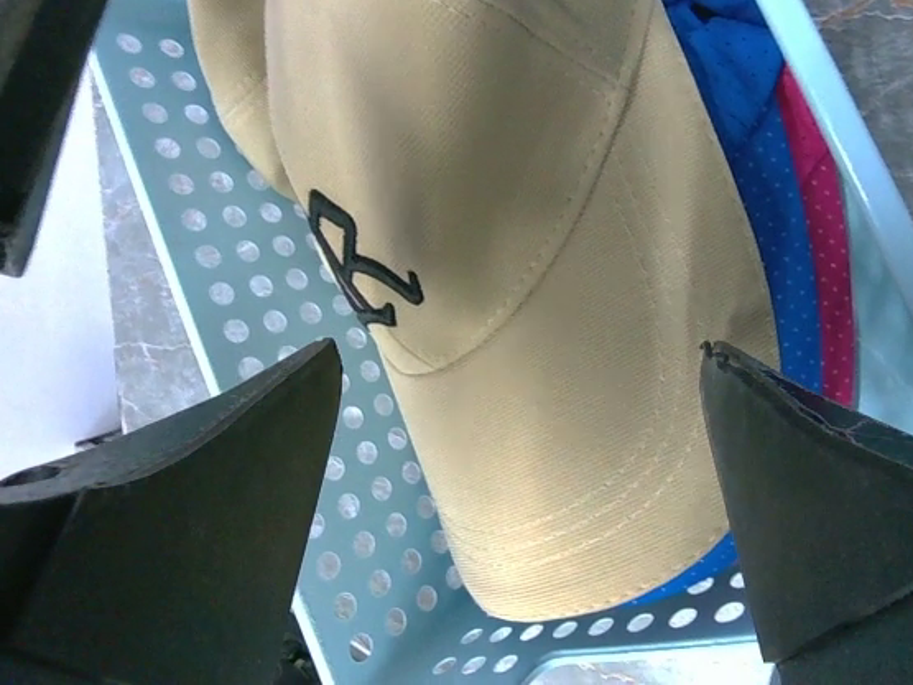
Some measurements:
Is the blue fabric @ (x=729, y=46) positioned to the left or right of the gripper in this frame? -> Horizontally, the blue fabric @ (x=729, y=46) is offset from the gripper to the right.
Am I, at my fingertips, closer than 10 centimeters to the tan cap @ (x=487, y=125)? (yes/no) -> Yes.
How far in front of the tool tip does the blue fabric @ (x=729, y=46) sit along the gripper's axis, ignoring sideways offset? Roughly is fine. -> The blue fabric @ (x=729, y=46) lies ahead of the gripper tips, along the gripper axis, by 6 centimeters.
